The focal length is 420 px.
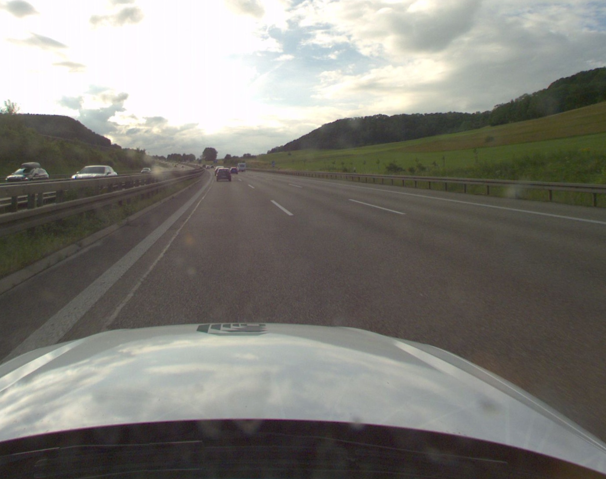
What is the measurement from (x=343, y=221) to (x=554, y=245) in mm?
4713

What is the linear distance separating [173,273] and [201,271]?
0.41 metres

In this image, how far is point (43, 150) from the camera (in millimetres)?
55618

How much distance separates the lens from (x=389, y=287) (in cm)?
567

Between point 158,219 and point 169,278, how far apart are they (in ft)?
21.8

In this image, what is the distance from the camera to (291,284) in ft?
18.6

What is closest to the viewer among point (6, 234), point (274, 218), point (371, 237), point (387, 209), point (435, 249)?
point (6, 234)

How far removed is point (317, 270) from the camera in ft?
21.0

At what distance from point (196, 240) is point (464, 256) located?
4.84 m

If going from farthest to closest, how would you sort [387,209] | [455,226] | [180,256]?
1. [387,209]
2. [455,226]
3. [180,256]

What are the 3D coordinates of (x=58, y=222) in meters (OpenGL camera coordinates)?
(-5.38, 0.30, -8.52)

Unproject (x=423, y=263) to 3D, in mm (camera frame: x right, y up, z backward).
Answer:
(1744, -308, -7049)

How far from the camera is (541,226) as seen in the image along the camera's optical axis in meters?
11.2

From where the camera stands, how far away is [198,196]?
70.8ft

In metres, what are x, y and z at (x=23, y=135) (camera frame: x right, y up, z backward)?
(-40.43, 14.23, -53.52)

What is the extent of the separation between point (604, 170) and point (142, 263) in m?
21.7

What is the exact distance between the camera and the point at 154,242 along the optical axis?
8.28 m

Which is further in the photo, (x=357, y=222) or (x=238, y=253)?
(x=357, y=222)

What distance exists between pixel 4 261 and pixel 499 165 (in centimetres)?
2928

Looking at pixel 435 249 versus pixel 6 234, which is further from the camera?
pixel 435 249

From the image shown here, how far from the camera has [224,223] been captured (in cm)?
1133

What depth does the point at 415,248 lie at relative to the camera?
27.2 ft

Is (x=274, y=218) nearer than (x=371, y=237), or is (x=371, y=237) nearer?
(x=371, y=237)
